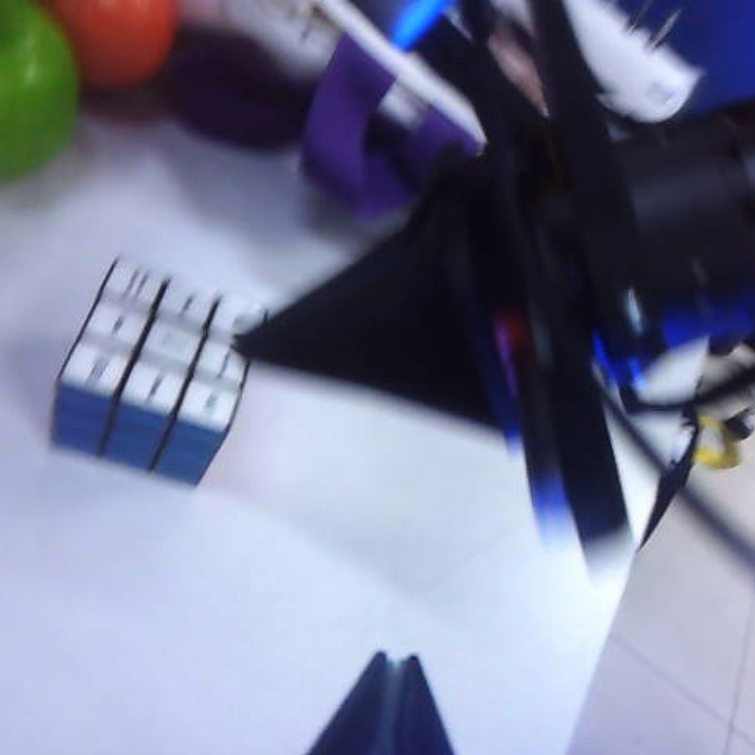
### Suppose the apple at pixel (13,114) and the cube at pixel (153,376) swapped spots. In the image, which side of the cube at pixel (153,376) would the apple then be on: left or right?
right

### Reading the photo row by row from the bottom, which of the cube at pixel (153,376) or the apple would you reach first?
the cube

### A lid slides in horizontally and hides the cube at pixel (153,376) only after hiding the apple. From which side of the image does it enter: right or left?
left

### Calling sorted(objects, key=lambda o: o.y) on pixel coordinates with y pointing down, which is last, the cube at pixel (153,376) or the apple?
the cube

